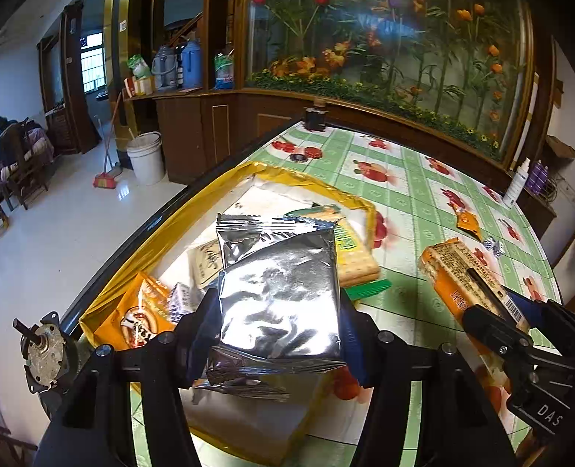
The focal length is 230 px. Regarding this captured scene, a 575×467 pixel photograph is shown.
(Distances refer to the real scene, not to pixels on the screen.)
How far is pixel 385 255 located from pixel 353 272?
0.120 meters

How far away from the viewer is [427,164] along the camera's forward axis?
519 millimetres

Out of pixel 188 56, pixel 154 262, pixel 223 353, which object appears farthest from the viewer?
pixel 188 56

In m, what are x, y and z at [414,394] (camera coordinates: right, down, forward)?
(0.116, 0.143, 0.142)

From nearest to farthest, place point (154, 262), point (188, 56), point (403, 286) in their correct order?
point (154, 262)
point (403, 286)
point (188, 56)

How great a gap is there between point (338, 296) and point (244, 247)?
0.173ft

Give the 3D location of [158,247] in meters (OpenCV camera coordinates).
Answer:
(-0.125, 0.014, 0.197)

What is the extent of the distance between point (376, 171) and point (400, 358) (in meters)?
0.431

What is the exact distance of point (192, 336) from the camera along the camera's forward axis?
0.243ft

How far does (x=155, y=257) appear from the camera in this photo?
19.3cm

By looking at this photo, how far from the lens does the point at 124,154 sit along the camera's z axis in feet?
5.659

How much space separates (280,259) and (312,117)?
0.561m

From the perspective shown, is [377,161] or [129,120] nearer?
[377,161]

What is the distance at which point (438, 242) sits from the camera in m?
0.292

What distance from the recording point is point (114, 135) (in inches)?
64.02

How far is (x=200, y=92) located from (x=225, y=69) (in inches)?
8.46

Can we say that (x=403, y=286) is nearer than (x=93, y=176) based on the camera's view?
Yes

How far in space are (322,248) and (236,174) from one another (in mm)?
209

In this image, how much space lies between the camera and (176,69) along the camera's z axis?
1.124 m

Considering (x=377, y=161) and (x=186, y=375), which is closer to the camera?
(x=186, y=375)

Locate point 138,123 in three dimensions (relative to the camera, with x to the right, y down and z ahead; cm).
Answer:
(-126.2, -95.6, 148.5)

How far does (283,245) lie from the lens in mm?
114

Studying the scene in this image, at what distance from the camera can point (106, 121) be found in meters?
2.383
